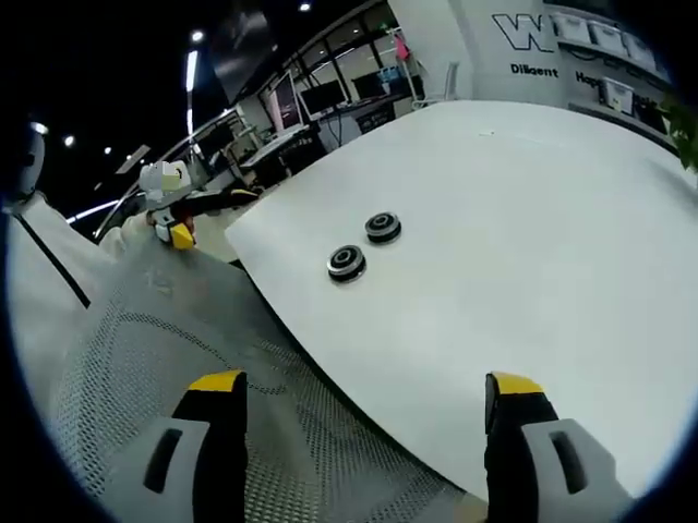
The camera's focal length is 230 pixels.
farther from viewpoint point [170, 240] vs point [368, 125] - point [368, 125]
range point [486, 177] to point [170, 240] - 46 centimeters
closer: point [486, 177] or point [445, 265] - point [445, 265]
